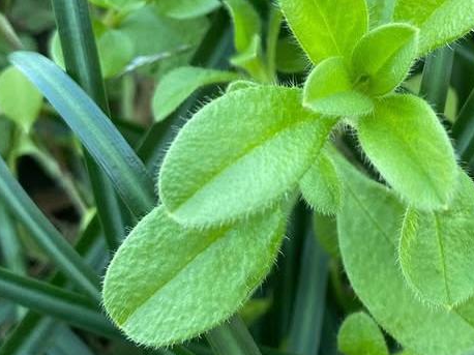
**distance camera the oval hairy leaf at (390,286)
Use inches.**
5.6 in

